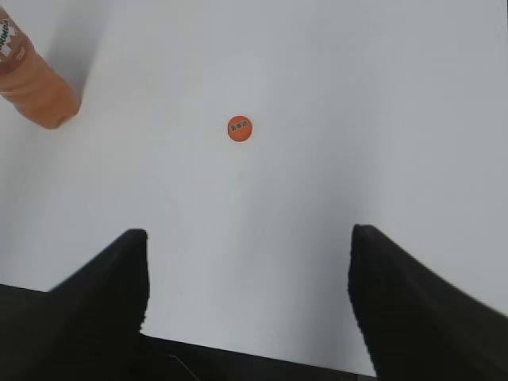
<question>Planning a pinch grasp: is the cap narrower than the 0.5 inches finger gap? Return a boolean.</question>
<answer>false</answer>
<question>What's the distance from my viewpoint to the cap? Round it.</question>
<answer>Its depth is about 18 inches.</answer>
<question>Give an estimate of the distance between the cap seen at (239, 128) and the white table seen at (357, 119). Round it.</question>
<answer>Best guess: 6 inches.</answer>
